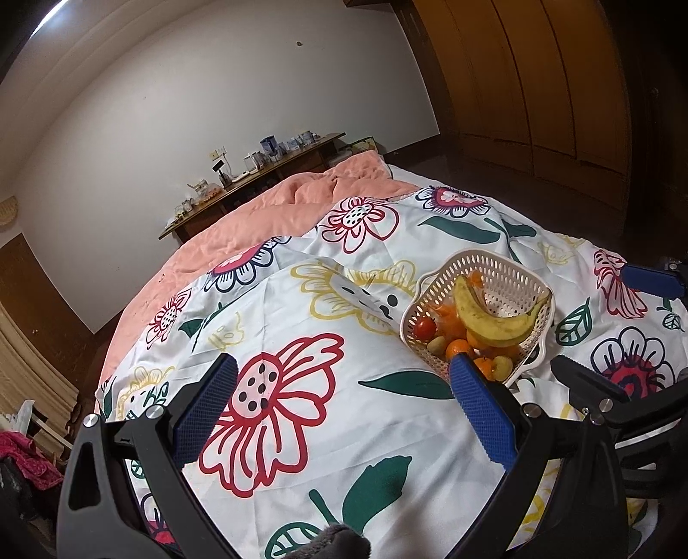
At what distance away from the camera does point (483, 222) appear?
1.494 feet

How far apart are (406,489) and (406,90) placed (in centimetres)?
352.1

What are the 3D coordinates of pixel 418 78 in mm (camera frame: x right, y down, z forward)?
(961, -2546, 2468)

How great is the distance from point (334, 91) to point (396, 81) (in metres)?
0.799

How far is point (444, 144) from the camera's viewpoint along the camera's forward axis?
2.883m

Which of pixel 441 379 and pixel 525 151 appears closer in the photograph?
pixel 441 379

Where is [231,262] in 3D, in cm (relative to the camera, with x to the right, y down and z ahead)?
(-23.3, -4.3, 53.1)

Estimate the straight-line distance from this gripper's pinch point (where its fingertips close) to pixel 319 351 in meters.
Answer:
0.138

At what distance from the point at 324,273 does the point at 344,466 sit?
283mm

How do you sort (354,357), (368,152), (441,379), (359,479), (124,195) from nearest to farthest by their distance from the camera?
(359,479), (441,379), (354,357), (368,152), (124,195)

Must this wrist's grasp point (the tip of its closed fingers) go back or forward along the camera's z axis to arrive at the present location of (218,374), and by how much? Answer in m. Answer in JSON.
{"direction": "back", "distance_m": 0.034}

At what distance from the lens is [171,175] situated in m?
2.193

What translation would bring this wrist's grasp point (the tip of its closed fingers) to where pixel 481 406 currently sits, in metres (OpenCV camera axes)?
(0.050, 0.009, -0.054)

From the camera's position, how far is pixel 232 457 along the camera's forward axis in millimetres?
199

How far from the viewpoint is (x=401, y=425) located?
0.165 metres

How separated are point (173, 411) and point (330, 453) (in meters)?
0.142

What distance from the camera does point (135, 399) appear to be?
16.63 inches

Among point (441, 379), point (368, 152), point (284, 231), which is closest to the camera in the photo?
point (441, 379)

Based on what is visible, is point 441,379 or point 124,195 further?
point 124,195

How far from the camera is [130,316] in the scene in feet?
3.490

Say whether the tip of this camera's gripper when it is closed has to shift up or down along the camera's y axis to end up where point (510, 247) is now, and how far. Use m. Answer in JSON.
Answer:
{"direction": "up", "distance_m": 0.091}

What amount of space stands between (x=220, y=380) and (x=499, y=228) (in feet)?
1.515

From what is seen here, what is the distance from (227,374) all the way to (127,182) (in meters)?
3.151

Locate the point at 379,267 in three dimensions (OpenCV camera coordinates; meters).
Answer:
(0.068, -0.027, 0.462)

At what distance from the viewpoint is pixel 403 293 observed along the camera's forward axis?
0.410m

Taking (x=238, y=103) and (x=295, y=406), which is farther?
(x=238, y=103)

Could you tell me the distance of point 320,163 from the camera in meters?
2.247
